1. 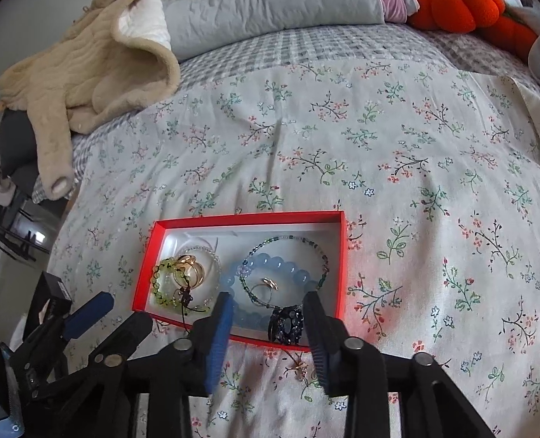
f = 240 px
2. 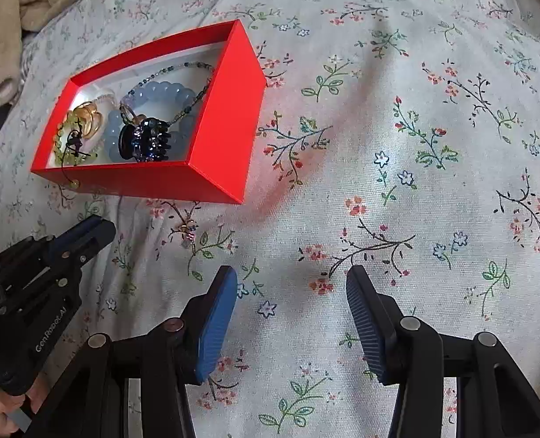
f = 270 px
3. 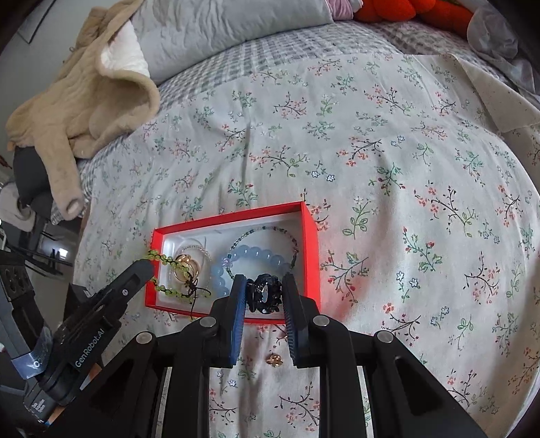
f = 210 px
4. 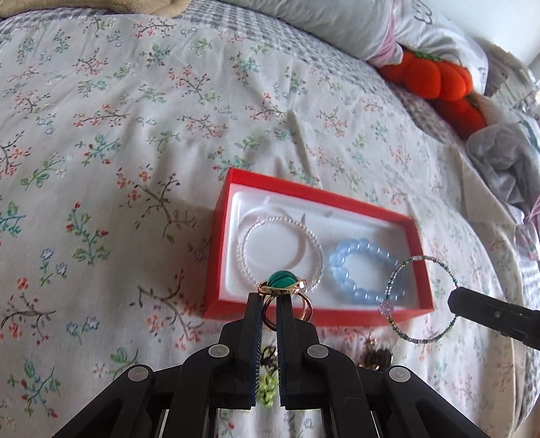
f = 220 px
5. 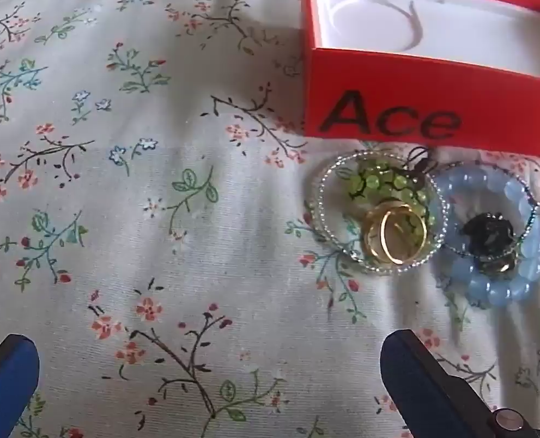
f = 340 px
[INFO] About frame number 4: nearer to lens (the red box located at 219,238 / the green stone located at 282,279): The green stone.
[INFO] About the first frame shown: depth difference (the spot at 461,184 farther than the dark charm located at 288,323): 53 millimetres.
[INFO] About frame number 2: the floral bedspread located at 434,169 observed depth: 133 millimetres.
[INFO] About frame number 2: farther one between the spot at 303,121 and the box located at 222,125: The spot at 303,121.
